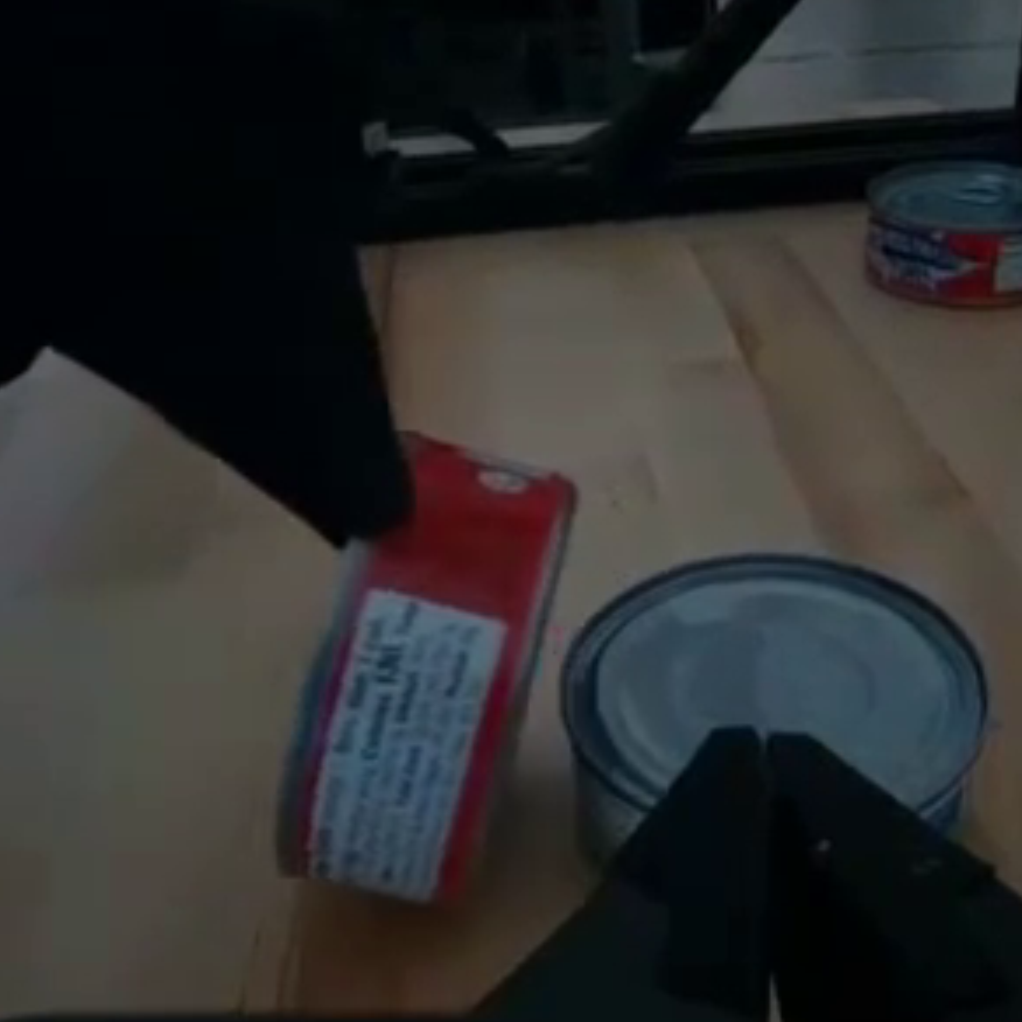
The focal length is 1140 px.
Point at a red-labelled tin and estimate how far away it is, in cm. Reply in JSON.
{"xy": [414, 694], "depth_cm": 18.5}
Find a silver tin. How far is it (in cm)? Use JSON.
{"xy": [782, 642], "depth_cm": 24.4}
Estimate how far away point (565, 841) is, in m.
0.24
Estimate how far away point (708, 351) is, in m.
0.44
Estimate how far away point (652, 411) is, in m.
0.40
